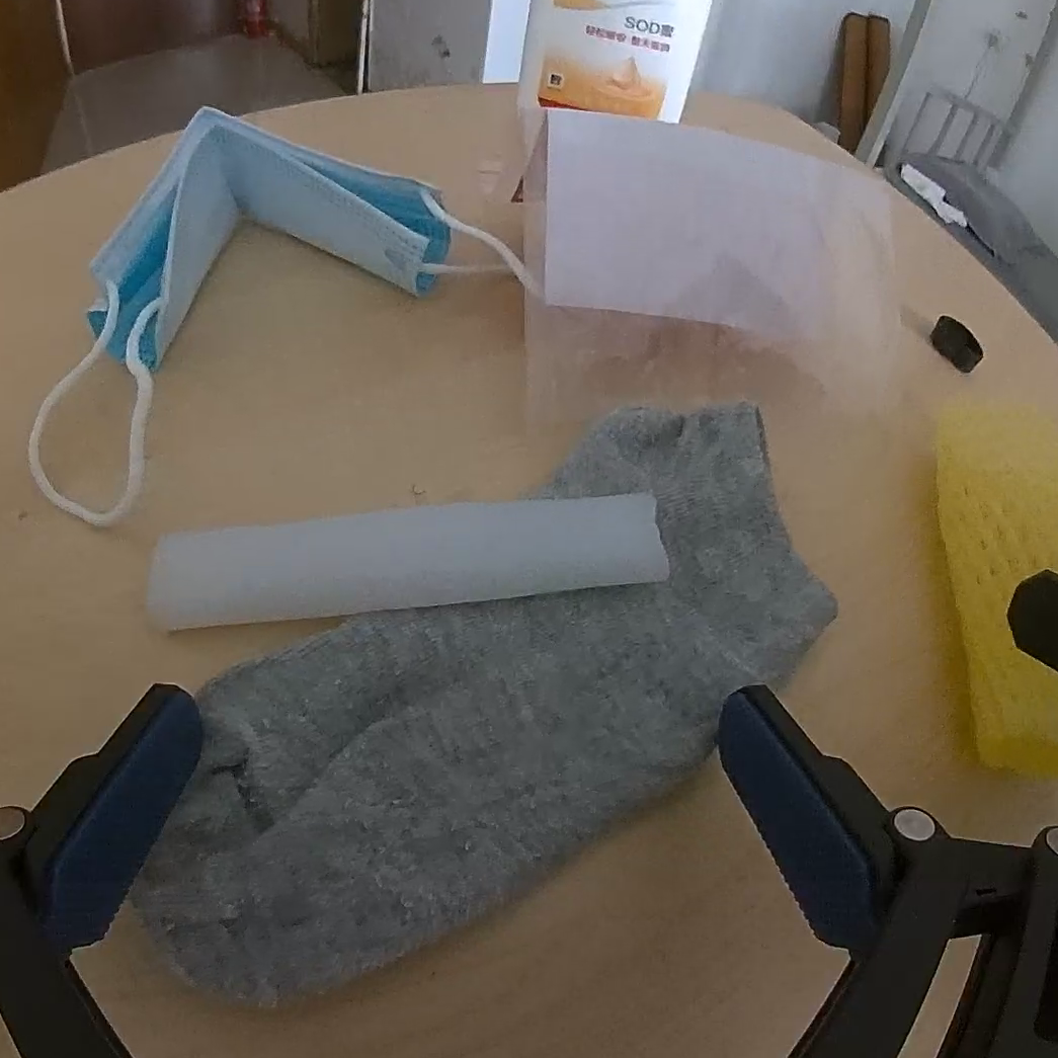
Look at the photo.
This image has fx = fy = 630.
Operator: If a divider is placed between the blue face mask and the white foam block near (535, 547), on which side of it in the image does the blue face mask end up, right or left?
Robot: left
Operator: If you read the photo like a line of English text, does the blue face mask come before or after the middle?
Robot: before
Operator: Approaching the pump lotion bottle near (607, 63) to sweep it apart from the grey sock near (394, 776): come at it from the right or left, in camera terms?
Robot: left
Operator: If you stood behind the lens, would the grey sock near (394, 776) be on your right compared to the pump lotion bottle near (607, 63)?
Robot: no
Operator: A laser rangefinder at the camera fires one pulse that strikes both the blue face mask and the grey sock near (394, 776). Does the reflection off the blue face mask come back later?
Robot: yes
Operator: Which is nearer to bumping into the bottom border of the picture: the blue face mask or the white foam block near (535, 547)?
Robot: the white foam block
